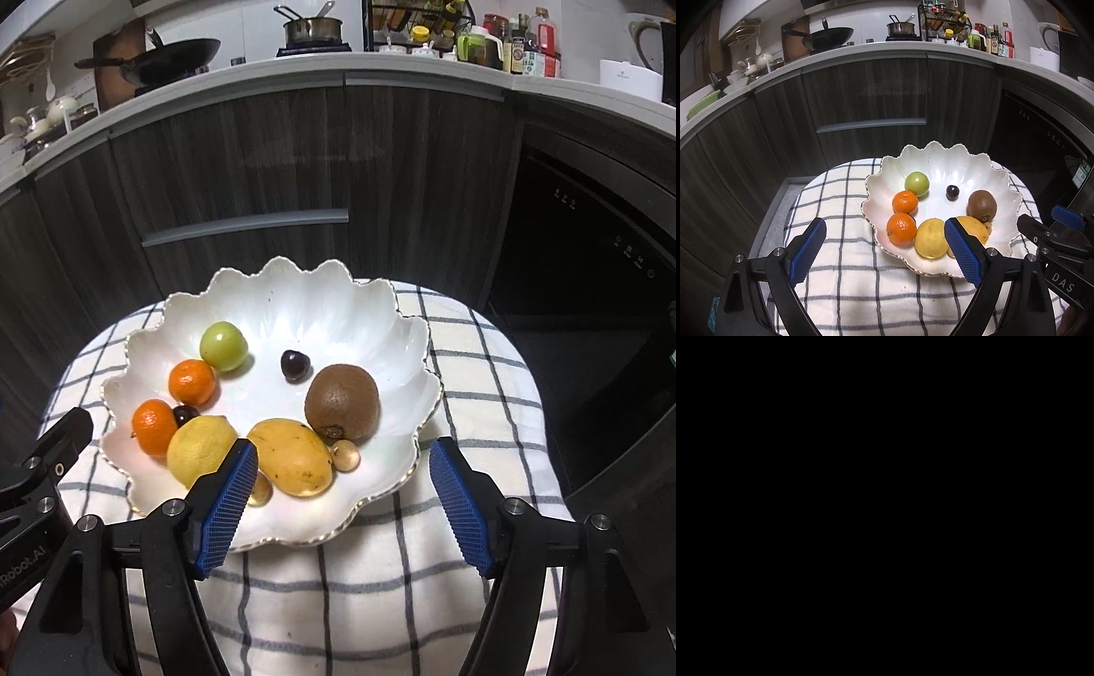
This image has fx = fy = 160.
**So how far is the lemon near (x=930, y=242) from the surface at (x=874, y=274)?**
~0.102 m.

**What is the distance between the camera and the checked cloth near (x=841, y=206)?**
~0.322 m.

**Tell me how far it is between the dark cherry near (x=952, y=192) and the checked cloth near (x=841, y=206).**
~0.230 m.

**If you stretched a string from the surface at (x=874, y=282) straight to the kiwi near (x=982, y=206), how long would it be?**
~0.214 m.

**Could you tell me how far apart the green plum near (x=917, y=184) and the white scalloped bowl near (x=944, y=166) really are?**
~0.106 m.

**Which sits closer to the camera, the surface at (x=874, y=282) or the surface at (x=860, y=214), in this frame?**
The surface at (x=874, y=282).

**Measure the straight-line distance from the surface at (x=853, y=235) to the surface at (x=861, y=274).**
~0.076 m.

